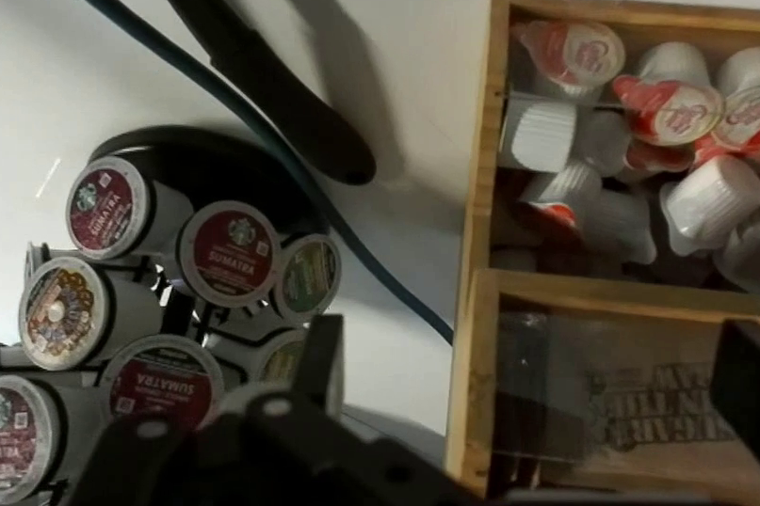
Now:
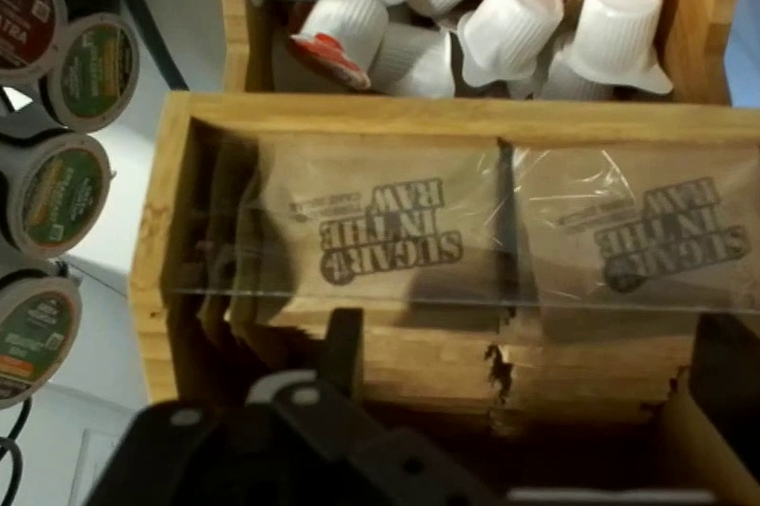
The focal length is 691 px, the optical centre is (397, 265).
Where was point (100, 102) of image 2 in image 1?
[314, 297]
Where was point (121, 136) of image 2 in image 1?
[345, 307]
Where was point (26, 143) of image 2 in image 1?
[258, 343]
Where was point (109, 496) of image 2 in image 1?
on the gripper
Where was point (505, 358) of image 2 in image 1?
out of view
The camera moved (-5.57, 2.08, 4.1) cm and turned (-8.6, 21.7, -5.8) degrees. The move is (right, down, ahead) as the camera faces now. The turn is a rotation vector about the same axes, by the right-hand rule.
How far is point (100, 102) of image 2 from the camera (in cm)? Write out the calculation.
Match in image 1: (314, 297)
Lens distortion: small
With the camera's turn undone = (314, 297) rotated by (8.6, -21.7, 5.8) degrees = (22, 165)
Parallax in x = 22 - 100 = -78 px
Pixels from centre = 22 - 397 = -375 px
Depth = (focal length * move right - pixels from centre * move ahead) / parallax = (691 * (-5.57) - (-375) * 4.1) / (-78) = (-3848.87 - (-1537.5)) / (-78) = -2311.37 / (-78) = 29.6 cm
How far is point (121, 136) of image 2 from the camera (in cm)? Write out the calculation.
Match in image 1: (345, 307)
Lens distortion: small
With the camera's turn undone = (345, 307) rotated by (8.6, -21.7, 5.8) degrees = (60, 180)
Parallax in x = 60 - 121 = -61 px
Pixels from centre = 60 - 397 = -337 px
Depth = (focal length * move right - pixels from centre * move ahead) / parallax = (691 * (-5.57) - (-337) * 4.1) / (-61) = (-3848.87 - (-1381.7)) / (-61) = -2467.17 / (-61) = 40.4 cm
